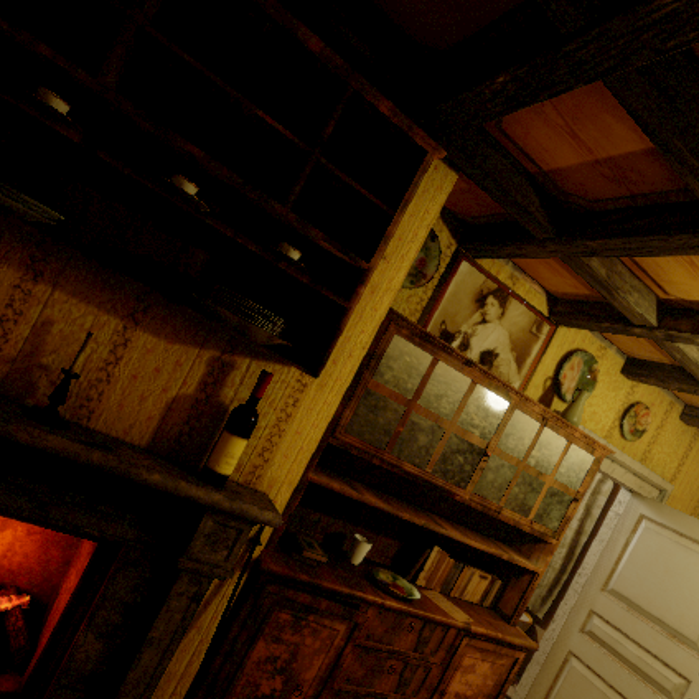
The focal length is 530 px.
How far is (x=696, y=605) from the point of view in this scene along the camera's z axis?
11.0 ft

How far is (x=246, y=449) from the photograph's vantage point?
7.03 ft

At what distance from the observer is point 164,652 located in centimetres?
198

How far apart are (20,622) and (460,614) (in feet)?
7.00

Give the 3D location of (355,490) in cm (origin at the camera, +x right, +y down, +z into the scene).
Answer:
(3, 71, 257)

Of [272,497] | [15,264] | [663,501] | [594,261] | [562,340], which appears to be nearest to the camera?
[15,264]

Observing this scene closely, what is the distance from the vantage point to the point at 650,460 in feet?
13.3

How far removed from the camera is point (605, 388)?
372 cm

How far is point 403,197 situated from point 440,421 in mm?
1140

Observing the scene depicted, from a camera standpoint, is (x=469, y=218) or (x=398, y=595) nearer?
(x=398, y=595)

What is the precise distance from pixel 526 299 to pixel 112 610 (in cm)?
276

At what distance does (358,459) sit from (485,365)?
39.7 inches

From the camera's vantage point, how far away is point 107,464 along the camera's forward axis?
1731 millimetres

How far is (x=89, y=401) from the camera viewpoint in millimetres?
1897

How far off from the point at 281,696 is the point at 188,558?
92cm

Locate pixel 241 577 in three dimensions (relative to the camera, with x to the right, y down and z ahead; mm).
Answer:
(-453, 968, 2156)

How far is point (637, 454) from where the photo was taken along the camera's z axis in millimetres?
3968

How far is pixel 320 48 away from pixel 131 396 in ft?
4.37

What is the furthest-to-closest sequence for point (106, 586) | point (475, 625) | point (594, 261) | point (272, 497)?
point (475, 625) → point (594, 261) → point (272, 497) → point (106, 586)

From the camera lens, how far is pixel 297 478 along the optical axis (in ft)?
7.42

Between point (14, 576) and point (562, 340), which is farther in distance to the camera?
point (562, 340)

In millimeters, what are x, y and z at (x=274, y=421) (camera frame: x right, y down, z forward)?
(-308, 306, 2175)

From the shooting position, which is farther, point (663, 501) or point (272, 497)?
point (663, 501)
